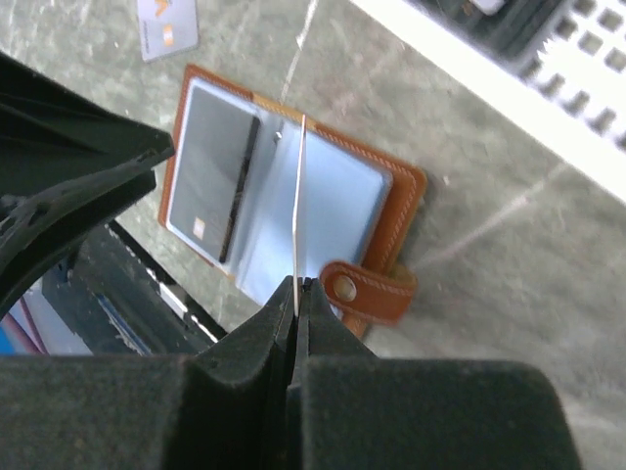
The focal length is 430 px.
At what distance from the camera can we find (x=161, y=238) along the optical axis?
290 millimetres

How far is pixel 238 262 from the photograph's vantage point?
0.770ft

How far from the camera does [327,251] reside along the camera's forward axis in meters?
0.19

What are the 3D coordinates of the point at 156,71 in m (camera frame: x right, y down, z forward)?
(-0.097, -0.101, 0.264)

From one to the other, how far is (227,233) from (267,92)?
7.8 cm

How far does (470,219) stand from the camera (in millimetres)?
165

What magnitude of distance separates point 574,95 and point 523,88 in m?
0.04

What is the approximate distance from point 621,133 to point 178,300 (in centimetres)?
25.8

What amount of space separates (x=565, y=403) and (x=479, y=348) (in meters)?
0.04

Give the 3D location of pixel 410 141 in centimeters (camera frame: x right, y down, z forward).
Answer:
(4.0, -3.9, 17.5)

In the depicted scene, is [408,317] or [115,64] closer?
[408,317]

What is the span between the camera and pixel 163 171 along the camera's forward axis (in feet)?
0.90

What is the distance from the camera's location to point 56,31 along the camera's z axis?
329 mm

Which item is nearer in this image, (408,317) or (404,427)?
(404,427)

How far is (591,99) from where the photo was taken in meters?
0.14

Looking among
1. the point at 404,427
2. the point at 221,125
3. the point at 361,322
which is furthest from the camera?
the point at 221,125

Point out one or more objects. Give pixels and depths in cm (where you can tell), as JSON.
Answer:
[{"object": "open holder", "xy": [341, 191], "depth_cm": 18.4}, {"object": "card", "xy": [298, 186]}]

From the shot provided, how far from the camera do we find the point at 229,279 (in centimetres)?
25.0
